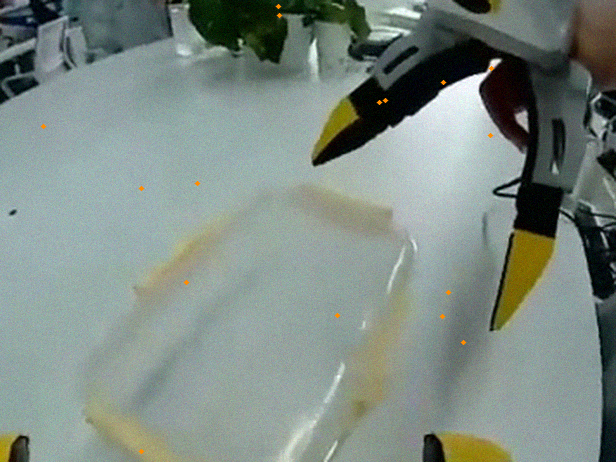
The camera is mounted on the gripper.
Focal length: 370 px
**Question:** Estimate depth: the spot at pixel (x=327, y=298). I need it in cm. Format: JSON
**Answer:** {"estimate_cm": 25.2}

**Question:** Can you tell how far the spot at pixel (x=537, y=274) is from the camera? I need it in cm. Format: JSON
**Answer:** {"estimate_cm": 15.2}

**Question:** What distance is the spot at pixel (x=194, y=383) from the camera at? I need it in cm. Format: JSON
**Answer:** {"estimate_cm": 19.5}

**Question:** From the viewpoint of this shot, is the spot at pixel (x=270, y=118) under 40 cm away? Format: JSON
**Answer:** {"estimate": false}

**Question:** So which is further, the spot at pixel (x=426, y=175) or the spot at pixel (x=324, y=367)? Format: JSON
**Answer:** {"estimate": "spot at pixel (x=426, y=175)"}

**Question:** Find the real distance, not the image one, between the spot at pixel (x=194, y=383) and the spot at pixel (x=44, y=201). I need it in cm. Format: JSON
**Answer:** {"estimate_cm": 29.2}

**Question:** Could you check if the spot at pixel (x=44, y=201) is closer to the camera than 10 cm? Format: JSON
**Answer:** {"estimate": false}

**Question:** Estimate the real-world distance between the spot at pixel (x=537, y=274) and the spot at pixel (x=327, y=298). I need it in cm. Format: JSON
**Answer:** {"estimate_cm": 14.4}

